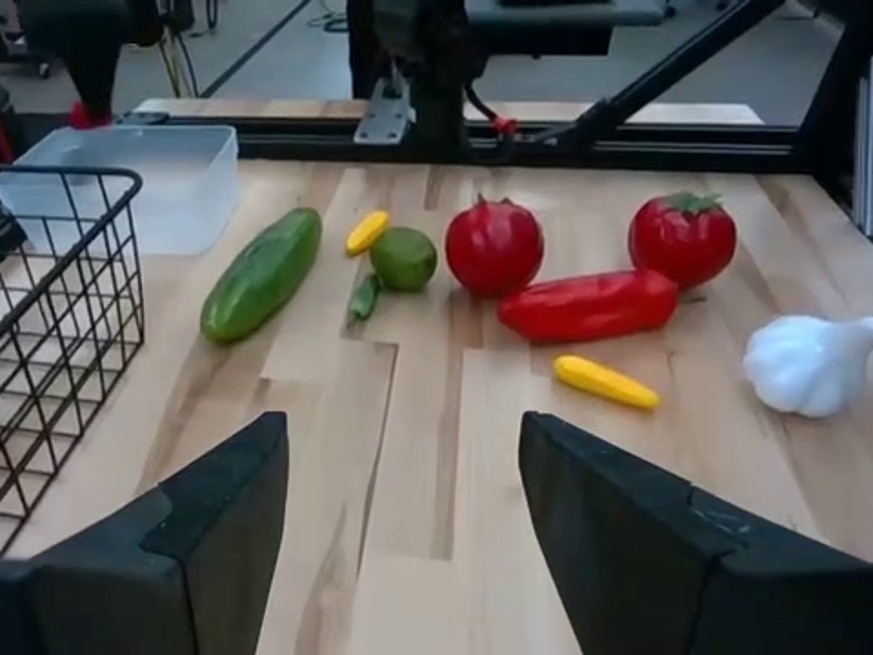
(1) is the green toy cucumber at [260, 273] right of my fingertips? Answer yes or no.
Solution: No.
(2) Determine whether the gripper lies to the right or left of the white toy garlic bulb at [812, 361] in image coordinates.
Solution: left
